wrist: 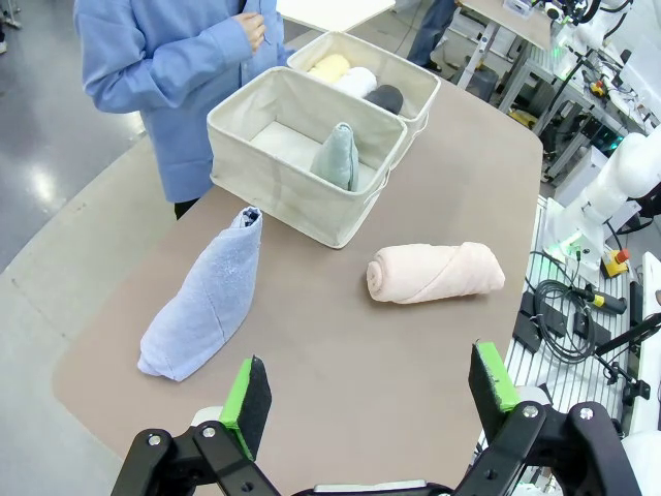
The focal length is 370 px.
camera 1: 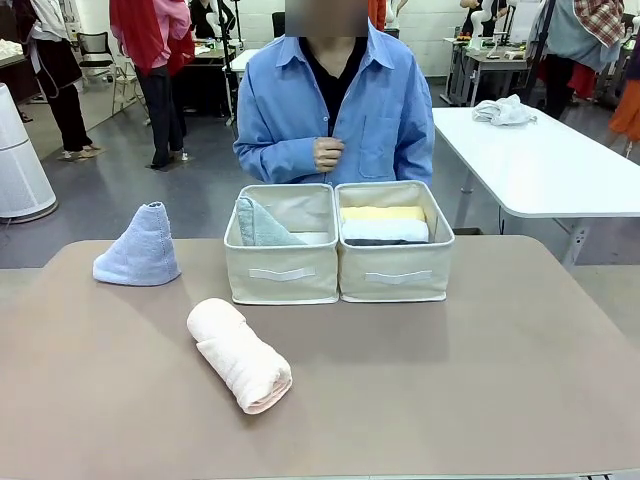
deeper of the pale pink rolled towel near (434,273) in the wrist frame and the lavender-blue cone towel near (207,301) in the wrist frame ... pale pink rolled towel
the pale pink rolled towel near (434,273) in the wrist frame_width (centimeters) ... 8.5
